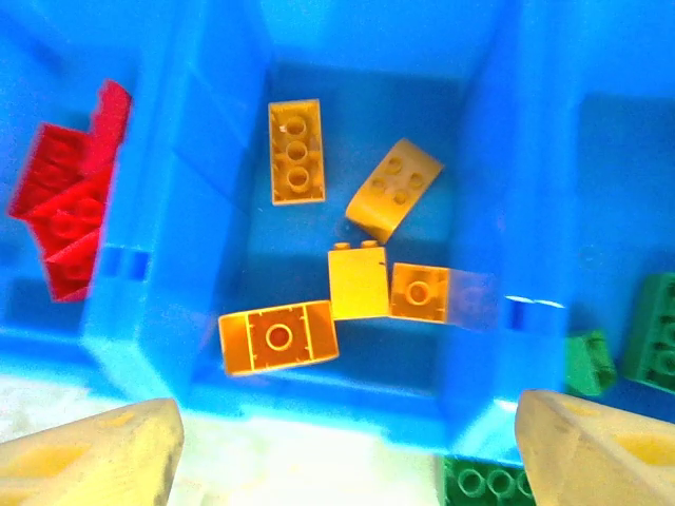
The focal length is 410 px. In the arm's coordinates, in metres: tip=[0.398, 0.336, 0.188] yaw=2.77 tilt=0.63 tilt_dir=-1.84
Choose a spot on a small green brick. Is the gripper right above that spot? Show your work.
Small green brick: pixel (467, 482)
Going straight down, the gripper lands at: (367, 363)
Error right in the picture: about 0.053 m
Error up in the picture: about -0.063 m
Picture right, in the arm's axes = (cos(yaw), sin(yaw)) = (cos(2.77), sin(2.77)) = (-0.932, 0.363)
Picture up, in the arm's axes = (-sin(yaw), cos(yaw)) = (-0.363, -0.932)
Move = error right * picture right + error up * picture up = 0.053 * (-0.932, 0.363) + (-0.063) * (-0.363, -0.932) = (-0.027, 0.078) m
Target = tip + move = (0.398, 0.336) + (-0.027, 0.078) = (0.371, 0.414) m
Distance to move = sqrt((-0.027)^2 + 0.078^2) = 0.083 m
Lined up (within 0.02 m)? 0.083 >= 0.02, so no
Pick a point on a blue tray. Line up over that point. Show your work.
Blue tray: pixel (540, 99)
Going straight down, the gripper lands at: (367, 363)
Error right in the picture: about 0.074 m
Error up in the picture: about 0.107 m
Picture right, in the arm's axes = (cos(yaw), sin(yaw)) = (cos(2.77), sin(2.77)) = (-0.932, 0.363)
Picture up, in the arm's axes = (-sin(yaw), cos(yaw)) = (-0.363, -0.932)
Move = error right * picture right + error up * picture up = 0.074 * (-0.932, 0.363) + 0.107 * (-0.363, -0.932) = (-0.108, -0.073) m
Target = tip + move = (0.398, 0.336) + (-0.108, -0.073) = (0.290, 0.263) m
Distance to move = sqrt((-0.108)^2 + (-0.073)^2) = 0.130 m
Lined up to begin with (within 0.02 m)? 0.130 >= 0.02, so no
